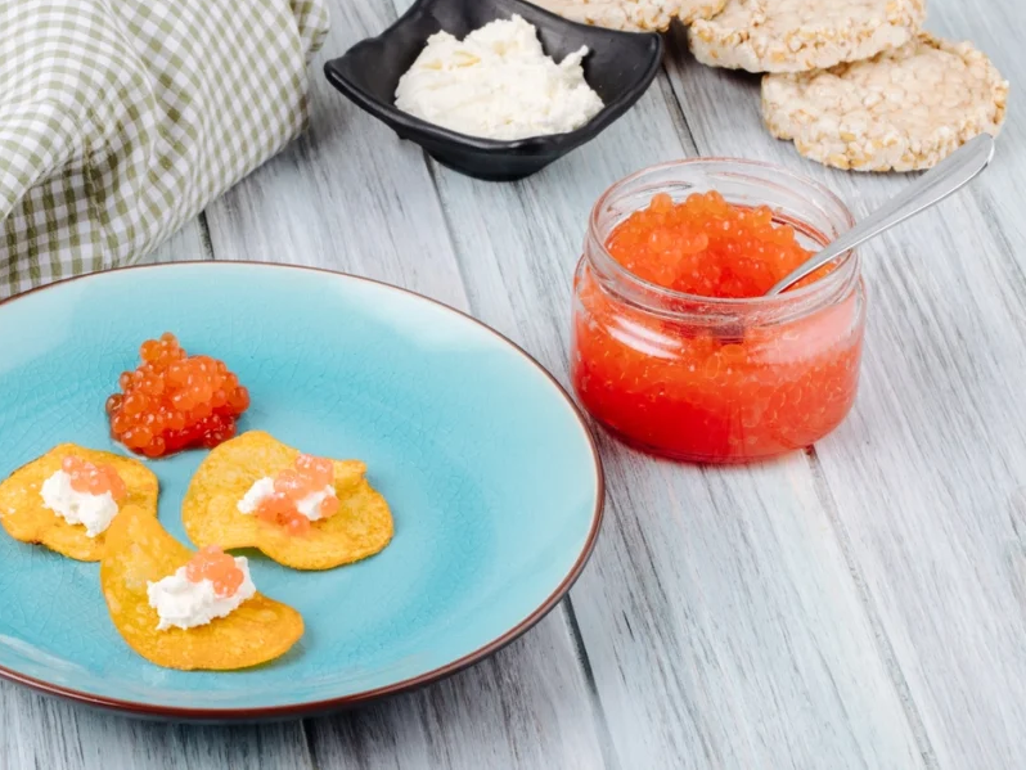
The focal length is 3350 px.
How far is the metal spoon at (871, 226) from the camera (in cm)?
100.6
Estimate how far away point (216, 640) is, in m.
0.95
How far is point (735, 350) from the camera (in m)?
1.01
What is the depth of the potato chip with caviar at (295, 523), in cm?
99.3
